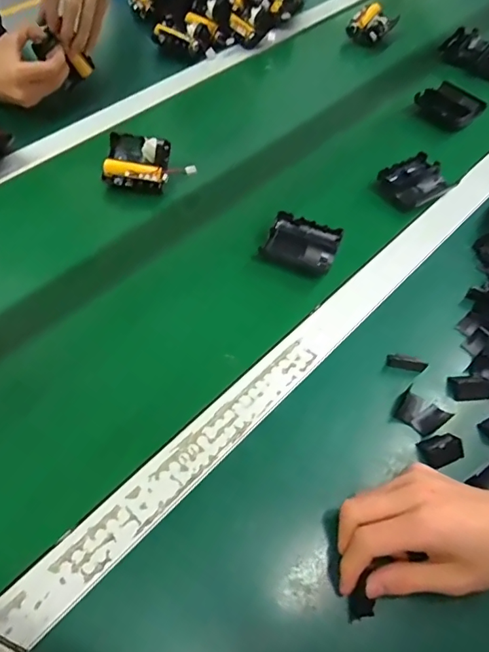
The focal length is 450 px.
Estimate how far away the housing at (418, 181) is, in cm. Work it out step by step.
Opposite edges: (380, 193), (440, 166)
True size ≈ 8.4 cm
Size in pixels = √((440 - 380)² + (193 - 166)²) = 66 px
Distance = focal length · true size / size in pixels = 450 · 8.4 / 66 = 57.3 cm
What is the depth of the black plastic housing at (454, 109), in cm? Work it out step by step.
Opposite edges: (417, 92), (470, 122)
True size ≈ 9.0 cm
Size in pixels = √((470 - 417)² + (122 - 92)²) = 61 px
Distance = focal length · true size / size in pixels = 450 · 9.0 / 61 = 66.4 cm
